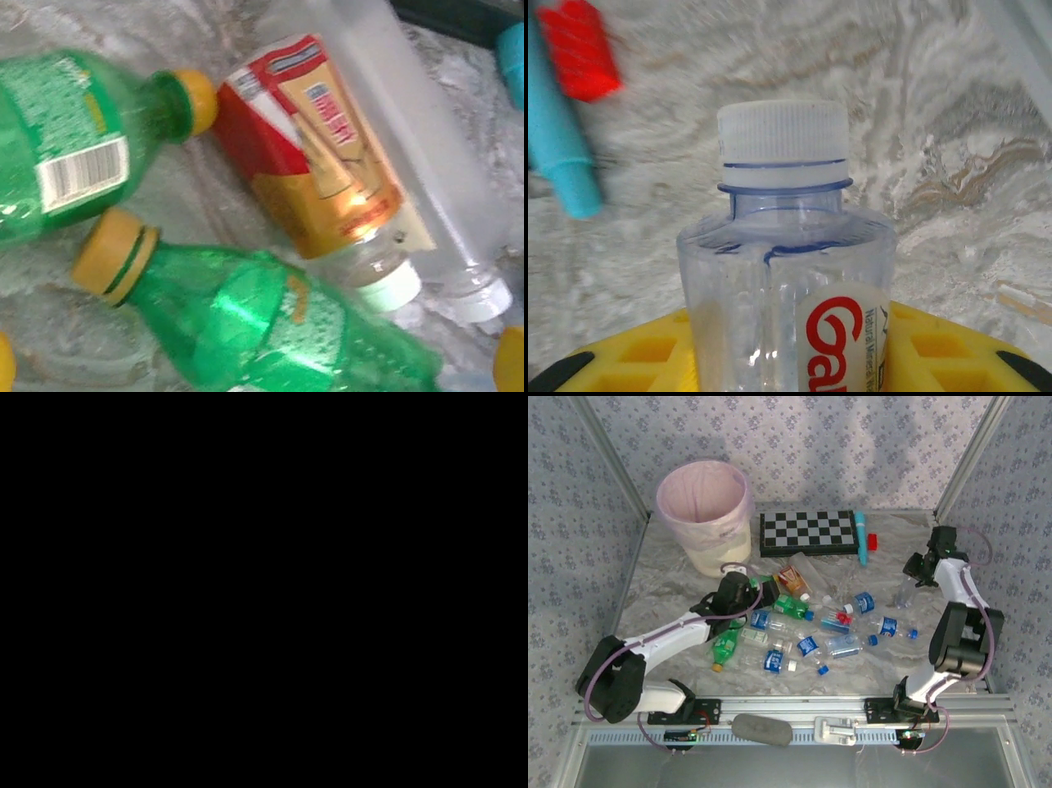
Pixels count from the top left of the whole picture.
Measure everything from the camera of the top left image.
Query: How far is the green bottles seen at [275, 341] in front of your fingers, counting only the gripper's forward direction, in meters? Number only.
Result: 0.053
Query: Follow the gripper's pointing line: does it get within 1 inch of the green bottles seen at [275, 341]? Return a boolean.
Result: false
